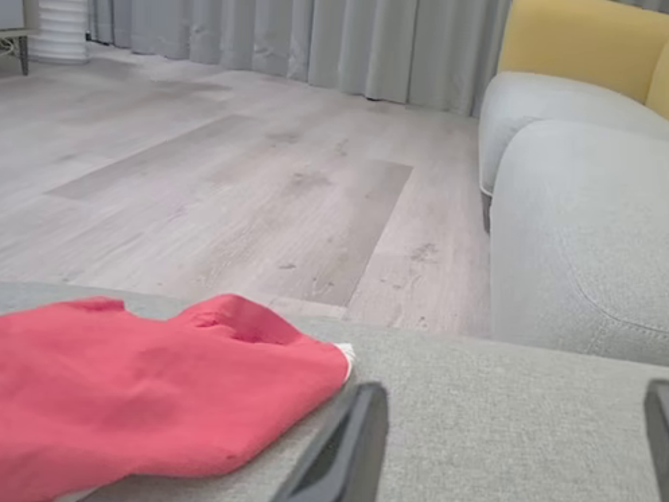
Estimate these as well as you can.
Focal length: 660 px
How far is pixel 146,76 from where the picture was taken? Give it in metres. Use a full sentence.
In this image, the depth of pixel 146,76 is roughly 3.258 metres.
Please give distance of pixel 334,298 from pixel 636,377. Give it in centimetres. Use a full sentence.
In the real scene, pixel 334,298 and pixel 636,377 are separated by 94.9 centimetres, point to point.
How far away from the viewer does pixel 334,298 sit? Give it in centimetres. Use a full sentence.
The distance between the lens and pixel 334,298 is 129.2 centimetres.
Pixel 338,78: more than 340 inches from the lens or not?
nope
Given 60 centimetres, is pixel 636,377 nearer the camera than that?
yep
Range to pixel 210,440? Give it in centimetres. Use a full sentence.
From where the picture was taken, pixel 210,440 is about 24.9 centimetres away.
